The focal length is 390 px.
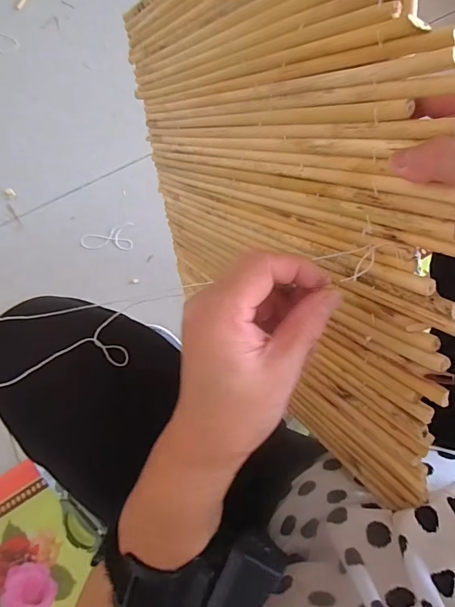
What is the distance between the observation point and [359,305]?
27.2 cm

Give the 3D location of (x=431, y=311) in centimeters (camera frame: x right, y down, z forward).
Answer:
(11.7, 0.4, 22.2)

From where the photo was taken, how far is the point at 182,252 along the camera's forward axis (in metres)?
0.593

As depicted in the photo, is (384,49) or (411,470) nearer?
(384,49)

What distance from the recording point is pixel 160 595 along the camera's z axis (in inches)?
9.57

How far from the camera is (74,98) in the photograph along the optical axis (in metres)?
0.823

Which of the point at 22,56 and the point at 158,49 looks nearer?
the point at 158,49

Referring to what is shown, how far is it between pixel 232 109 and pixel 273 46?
78 millimetres

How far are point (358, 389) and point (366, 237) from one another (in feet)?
0.405

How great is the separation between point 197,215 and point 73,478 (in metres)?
0.303

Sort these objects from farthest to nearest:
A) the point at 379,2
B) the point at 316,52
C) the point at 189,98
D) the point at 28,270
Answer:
1. the point at 28,270
2. the point at 189,98
3. the point at 316,52
4. the point at 379,2

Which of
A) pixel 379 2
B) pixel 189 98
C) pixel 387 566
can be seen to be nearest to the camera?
pixel 379 2

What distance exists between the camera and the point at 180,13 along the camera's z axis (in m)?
0.357

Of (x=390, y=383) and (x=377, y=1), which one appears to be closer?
(x=377, y=1)

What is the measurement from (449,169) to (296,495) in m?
0.316

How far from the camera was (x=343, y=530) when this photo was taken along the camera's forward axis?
0.302m

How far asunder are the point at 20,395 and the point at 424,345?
0.303 m

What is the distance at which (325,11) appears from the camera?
21.4 centimetres

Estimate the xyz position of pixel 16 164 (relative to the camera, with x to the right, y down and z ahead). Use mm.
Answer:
(-437, -290, 798)

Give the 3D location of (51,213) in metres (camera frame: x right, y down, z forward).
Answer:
(-0.358, -0.186, 0.795)

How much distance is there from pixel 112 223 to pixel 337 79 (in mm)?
628

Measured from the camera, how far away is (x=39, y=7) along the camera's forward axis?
81.9cm

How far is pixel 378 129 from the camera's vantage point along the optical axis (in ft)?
0.687
